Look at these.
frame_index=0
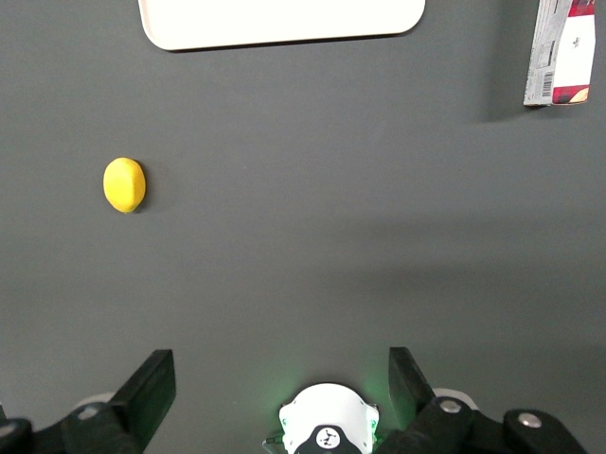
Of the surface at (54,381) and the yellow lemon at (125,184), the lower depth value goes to the yellow lemon at (125,184).
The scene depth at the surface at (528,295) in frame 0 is 594 millimeters.
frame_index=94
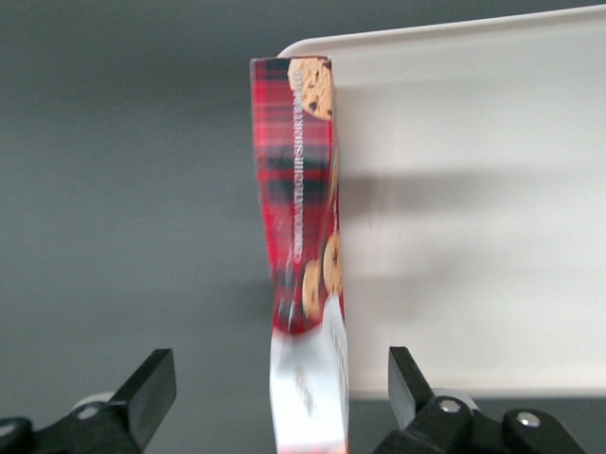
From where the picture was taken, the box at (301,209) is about 167 millimeters away.
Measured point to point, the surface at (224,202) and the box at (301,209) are 112 millimeters apart.
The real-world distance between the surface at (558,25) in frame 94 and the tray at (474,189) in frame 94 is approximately 107 millimeters.
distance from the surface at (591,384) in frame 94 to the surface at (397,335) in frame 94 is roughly 144 millimeters
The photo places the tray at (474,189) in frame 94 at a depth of 246 millimeters.
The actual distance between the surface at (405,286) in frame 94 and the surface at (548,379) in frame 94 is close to 127 millimeters.
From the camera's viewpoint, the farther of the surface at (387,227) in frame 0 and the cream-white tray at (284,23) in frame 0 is the surface at (387,227) in frame 0.
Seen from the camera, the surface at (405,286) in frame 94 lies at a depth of 262 millimeters.
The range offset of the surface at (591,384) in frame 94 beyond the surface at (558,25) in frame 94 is 44 millimeters.
